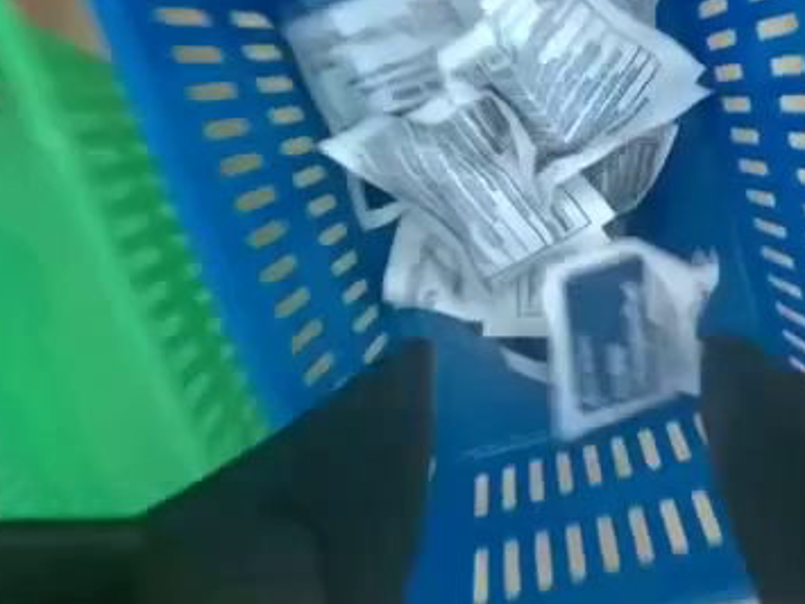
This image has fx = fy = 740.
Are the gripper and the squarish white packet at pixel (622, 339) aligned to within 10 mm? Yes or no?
no
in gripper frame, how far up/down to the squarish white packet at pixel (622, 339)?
24 mm down
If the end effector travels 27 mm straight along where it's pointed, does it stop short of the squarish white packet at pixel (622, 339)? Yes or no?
yes
